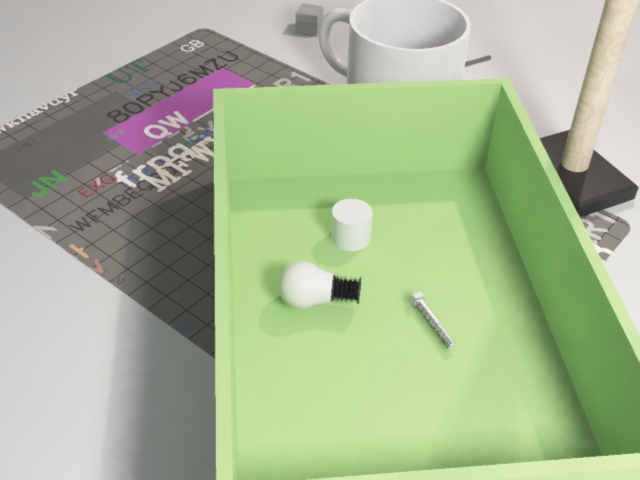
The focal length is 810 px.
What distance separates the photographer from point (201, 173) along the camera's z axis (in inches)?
23.28

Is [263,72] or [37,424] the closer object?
[37,424]

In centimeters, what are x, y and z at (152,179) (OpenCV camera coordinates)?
(-12.1, -4.4, 58.5)

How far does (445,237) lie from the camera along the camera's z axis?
0.541 metres

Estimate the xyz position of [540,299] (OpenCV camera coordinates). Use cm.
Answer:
(13.5, 3.6, 49.7)

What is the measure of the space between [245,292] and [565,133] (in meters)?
0.281

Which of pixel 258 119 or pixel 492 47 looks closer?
pixel 258 119

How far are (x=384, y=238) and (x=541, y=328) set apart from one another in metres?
0.118

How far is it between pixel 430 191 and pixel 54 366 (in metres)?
0.278

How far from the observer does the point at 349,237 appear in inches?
20.51

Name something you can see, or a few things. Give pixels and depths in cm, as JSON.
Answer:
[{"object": "bolt", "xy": [431, 319], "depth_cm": 47.7}, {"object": "bulb", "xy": [315, 286], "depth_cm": 47.4}]

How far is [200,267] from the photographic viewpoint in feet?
1.704

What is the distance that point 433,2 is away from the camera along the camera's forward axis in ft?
2.064

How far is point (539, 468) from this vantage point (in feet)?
1.085

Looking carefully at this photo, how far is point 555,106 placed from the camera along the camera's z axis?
667 millimetres

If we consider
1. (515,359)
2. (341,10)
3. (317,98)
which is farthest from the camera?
(341,10)

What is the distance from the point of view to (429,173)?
1.941ft

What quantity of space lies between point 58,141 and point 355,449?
34.6 centimetres
